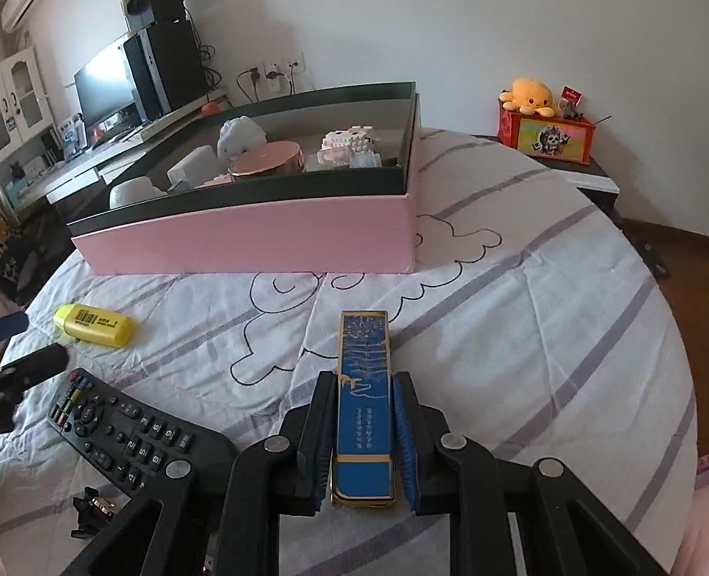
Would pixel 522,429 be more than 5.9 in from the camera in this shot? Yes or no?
No.
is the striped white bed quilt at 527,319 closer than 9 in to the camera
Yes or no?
Yes.
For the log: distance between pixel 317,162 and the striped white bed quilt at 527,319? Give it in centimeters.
23 cm.
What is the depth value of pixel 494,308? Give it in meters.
0.14 m.
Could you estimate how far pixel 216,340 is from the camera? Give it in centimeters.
15 cm.
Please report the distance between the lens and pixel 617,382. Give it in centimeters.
10 cm.
